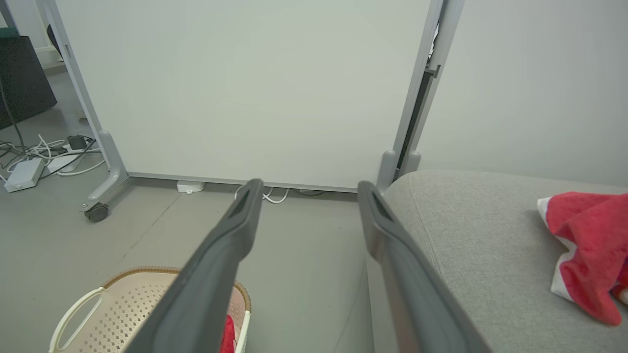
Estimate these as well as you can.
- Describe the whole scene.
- Two gray gripper fingers reach into a room with a gray floor, where a large white board on a wheeled frame stands in front of a pale wall. A beige basket holding something red sits on the floor, and a red and white cloth item lies on a gray upholstered seat to the right. Cables and a power strip are tangled on the floor at the left.
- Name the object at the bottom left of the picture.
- It is a beige basket with white handles.
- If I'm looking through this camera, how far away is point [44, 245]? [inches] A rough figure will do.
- About 27 inches.
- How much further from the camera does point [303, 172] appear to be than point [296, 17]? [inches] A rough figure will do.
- The gap is 10 inches.
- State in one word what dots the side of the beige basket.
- Holes
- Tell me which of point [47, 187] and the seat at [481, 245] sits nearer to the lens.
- the seat at [481, 245]
